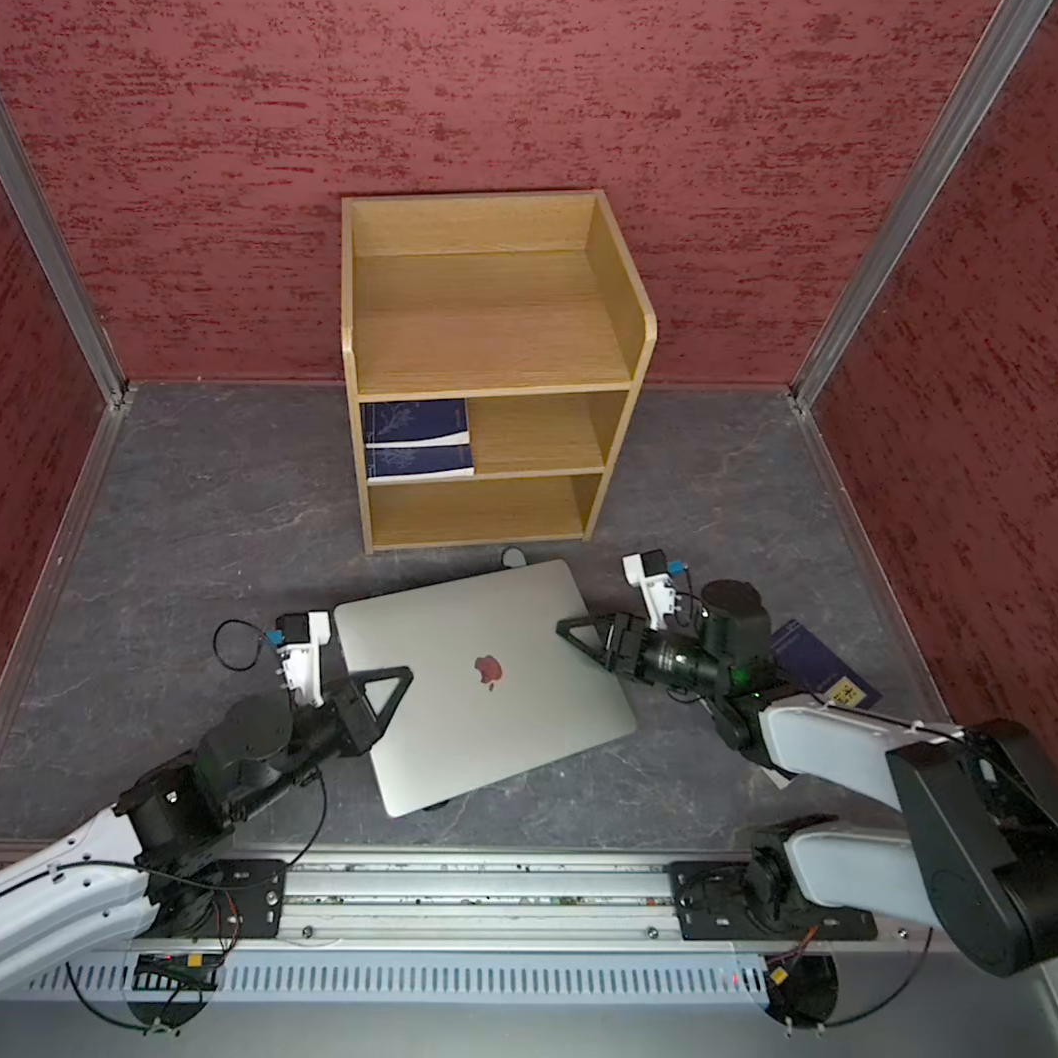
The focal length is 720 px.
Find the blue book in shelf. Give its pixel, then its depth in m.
(403, 440), 0.903 m
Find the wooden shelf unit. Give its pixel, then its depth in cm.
(496, 344), 82.8 cm
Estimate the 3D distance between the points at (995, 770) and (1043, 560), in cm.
43.1
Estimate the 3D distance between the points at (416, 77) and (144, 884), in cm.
86.7
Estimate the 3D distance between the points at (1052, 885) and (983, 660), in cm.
55.2
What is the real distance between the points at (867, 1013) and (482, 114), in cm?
104.0
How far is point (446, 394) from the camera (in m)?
0.772
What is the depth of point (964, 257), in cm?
91.5
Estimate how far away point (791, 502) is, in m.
1.095
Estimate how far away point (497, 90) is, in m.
0.882
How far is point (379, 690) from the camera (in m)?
0.726
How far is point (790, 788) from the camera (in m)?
0.824
